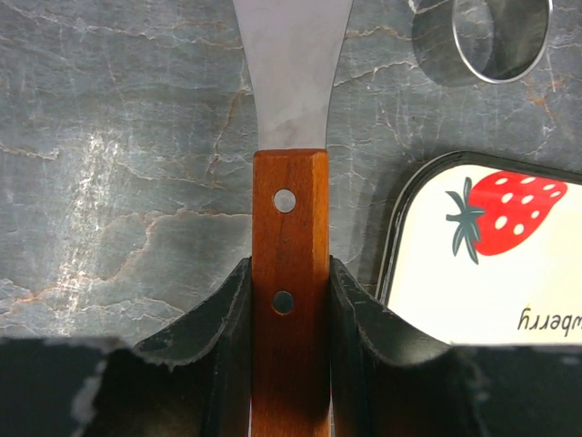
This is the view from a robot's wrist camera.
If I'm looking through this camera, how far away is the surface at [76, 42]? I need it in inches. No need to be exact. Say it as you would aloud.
Seven inches.
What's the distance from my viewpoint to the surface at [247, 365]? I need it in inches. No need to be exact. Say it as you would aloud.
Four inches.
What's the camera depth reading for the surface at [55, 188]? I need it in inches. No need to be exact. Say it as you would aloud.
Seven inches.
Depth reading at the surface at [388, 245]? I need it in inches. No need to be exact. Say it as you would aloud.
Eight inches.
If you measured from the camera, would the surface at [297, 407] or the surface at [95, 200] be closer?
The surface at [297, 407].
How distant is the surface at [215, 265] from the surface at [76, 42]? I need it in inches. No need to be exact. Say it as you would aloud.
Five inches.
